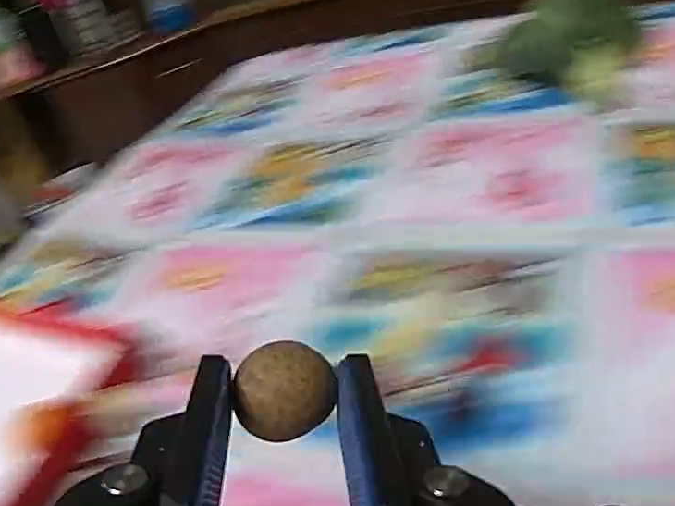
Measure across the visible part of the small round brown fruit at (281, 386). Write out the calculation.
Real size ≈ 2.1 cm
Endpoints: (262, 346), (305, 434)
Apparent size = sqrt((305 - 262)^2 + (434 - 346)^2) = 98 px
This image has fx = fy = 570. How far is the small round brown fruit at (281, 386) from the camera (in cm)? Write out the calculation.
Depth = focal length * real size / apparent size = 570 * 2.1 / 98 = 12.2 cm
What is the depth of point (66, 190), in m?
1.992
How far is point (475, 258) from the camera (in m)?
0.281
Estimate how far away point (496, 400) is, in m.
0.206
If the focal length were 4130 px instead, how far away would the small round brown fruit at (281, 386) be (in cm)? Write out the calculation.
Depth = focal length * real size / apparent size = 4130 * 2.1 / 98 = 88.5 cm
